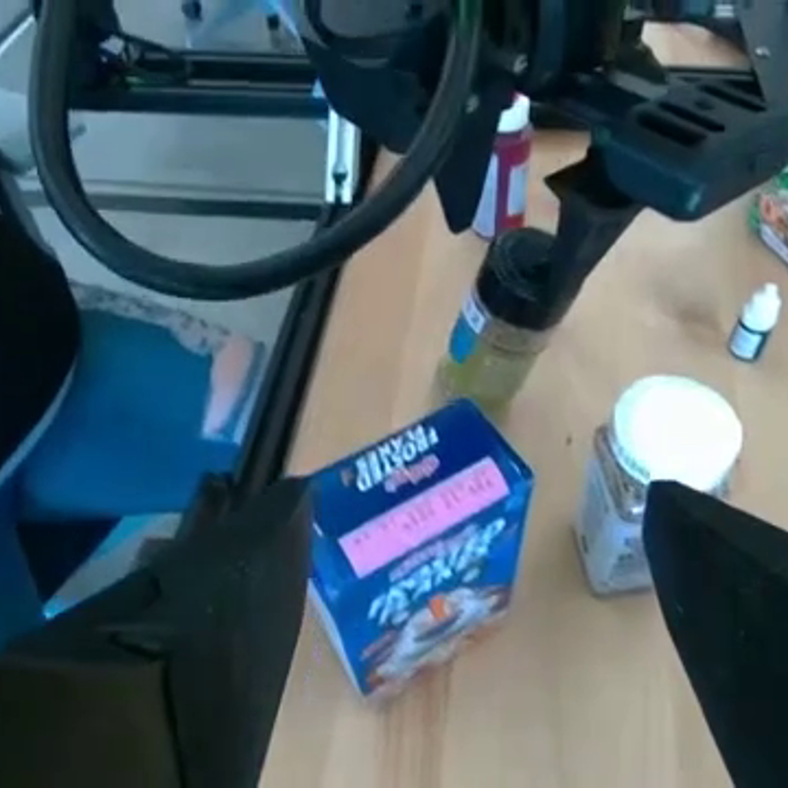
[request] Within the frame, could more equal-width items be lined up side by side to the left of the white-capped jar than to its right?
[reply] yes
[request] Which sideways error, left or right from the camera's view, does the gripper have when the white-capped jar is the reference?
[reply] left
